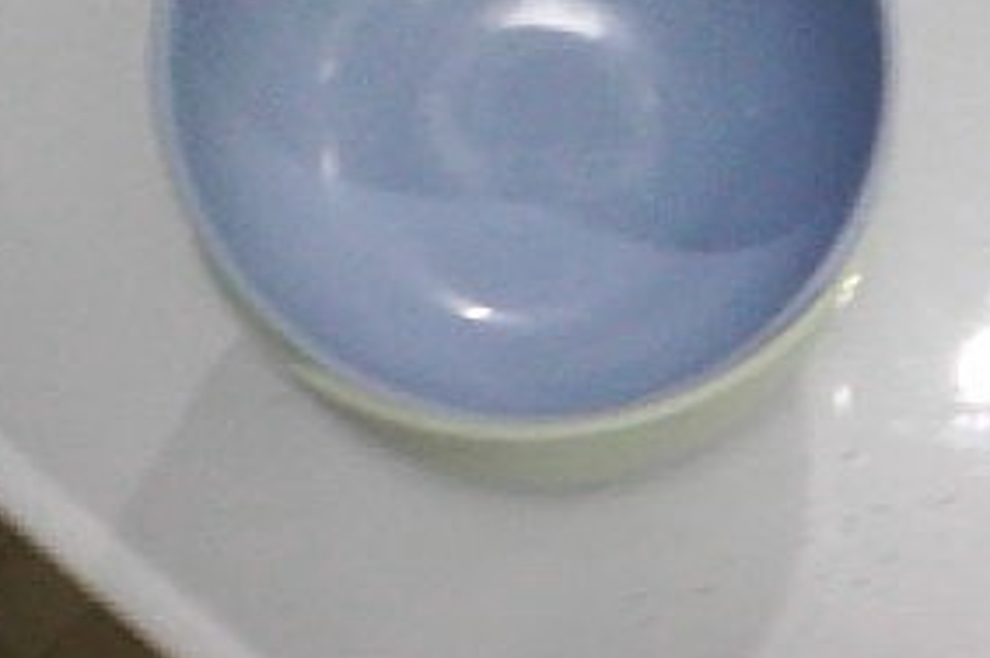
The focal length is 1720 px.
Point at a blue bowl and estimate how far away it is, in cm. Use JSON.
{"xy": [526, 26], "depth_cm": 37.0}
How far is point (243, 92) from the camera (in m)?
0.332
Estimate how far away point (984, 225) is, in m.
0.394
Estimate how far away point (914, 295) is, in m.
0.385
